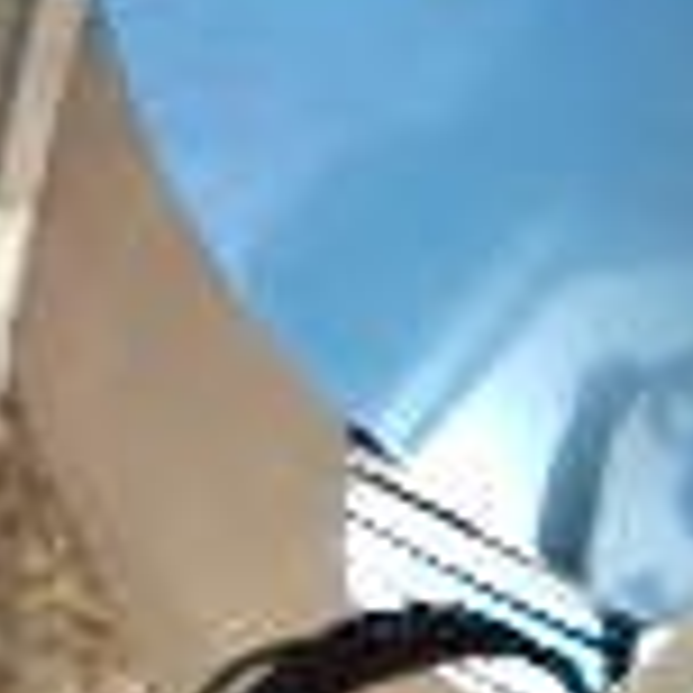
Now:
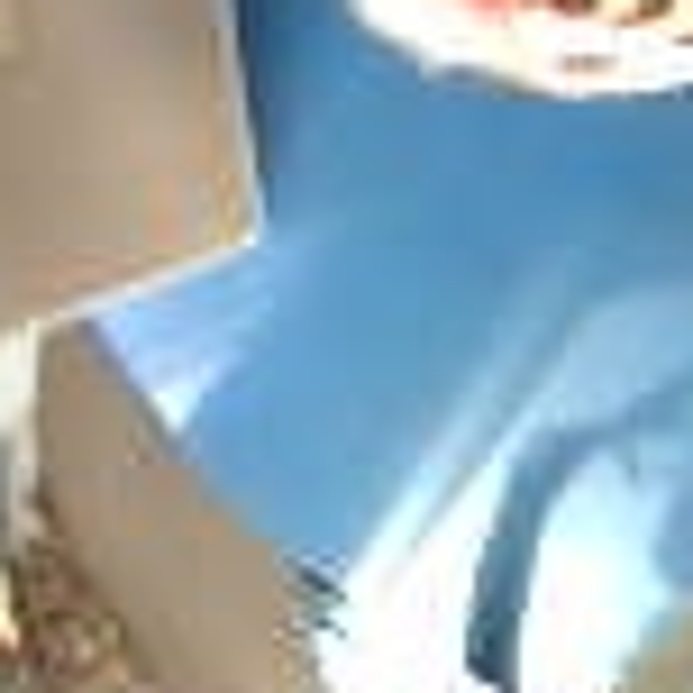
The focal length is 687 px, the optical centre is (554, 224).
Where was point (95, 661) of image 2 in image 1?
[43, 572]
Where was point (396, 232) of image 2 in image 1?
[589, 108]
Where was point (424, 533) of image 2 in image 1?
[543, 409]
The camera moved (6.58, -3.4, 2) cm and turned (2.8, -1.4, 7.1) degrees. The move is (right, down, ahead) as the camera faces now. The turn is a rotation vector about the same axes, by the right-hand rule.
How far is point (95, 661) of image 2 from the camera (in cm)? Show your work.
Same point in image 1: (43, 572)
Lens distortion: too large to triangulate
Depth by eye ~ 330.7 cm
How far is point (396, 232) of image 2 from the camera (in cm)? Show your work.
Same point in image 1: (589, 108)
Lens distortion: small
With the camera's turn undone = (589, 108) rotated by (-2.8, 1.4, -7.1) degrees = (593, 138)
Shift in x = 593 - 396 = 197 px
Pixels from centre = 593 - 554 = 39 px
Depth = (focal length * move right - pixels from centre * move ahead) / shift = (687 * 6.58 - 39 * 2) / 197 = (4520.46 - 78) / 197 = 4442.46 / 197 = 22.6 cm
